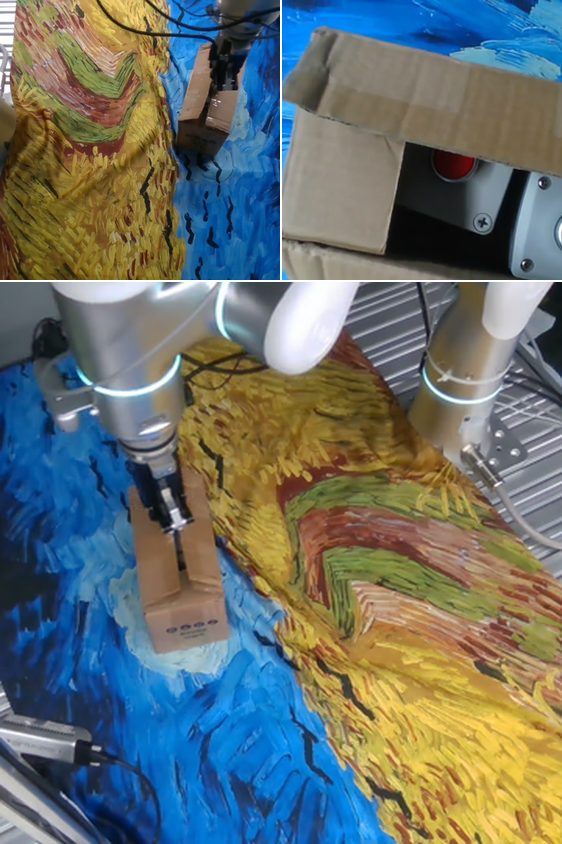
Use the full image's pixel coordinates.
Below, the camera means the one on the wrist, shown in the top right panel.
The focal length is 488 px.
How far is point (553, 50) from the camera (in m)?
0.386
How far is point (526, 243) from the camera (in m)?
0.302
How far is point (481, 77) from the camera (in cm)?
24.1
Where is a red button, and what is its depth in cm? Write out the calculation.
Location: (452, 163)
Endpoints: (432, 163), (472, 172)
Span in the image = √((472 − 432)² + (172 − 163)²) = 41 px
Actual span ≈ 2.4 cm
Distance from the camera = focal length × actual span / span in the image = 488 × 2.4 / 41 = 28.6 cm
